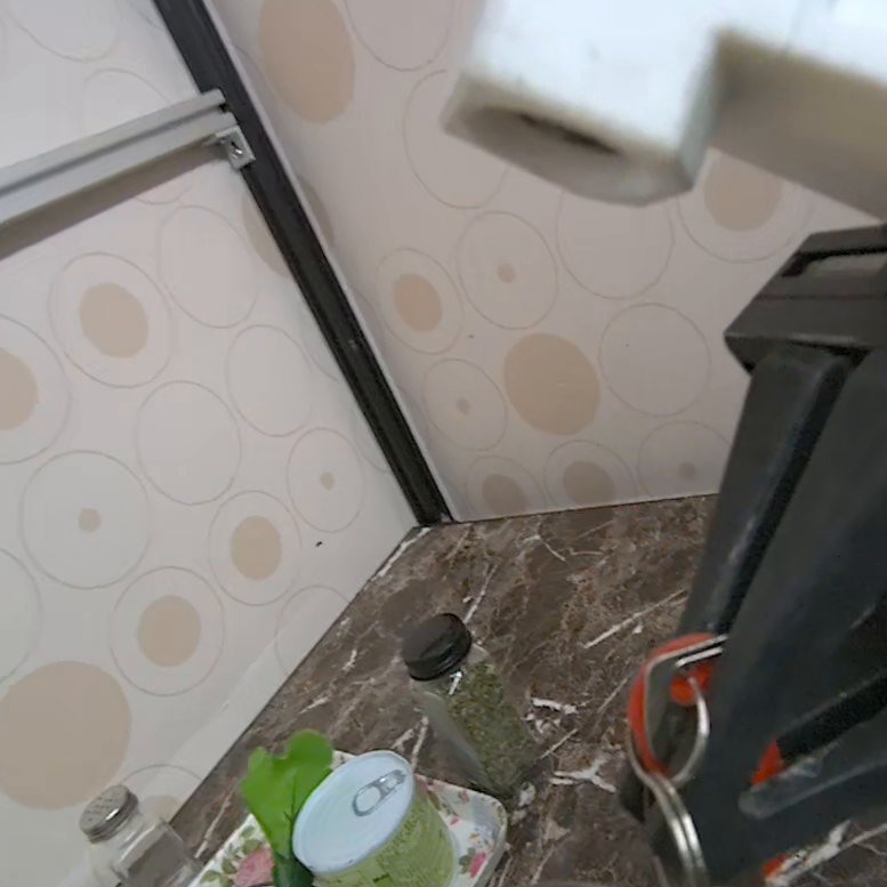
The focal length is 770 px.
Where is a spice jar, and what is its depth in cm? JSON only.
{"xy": [464, 698], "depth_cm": 45.3}
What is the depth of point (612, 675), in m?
0.526
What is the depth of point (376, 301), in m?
0.804
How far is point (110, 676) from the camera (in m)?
0.624
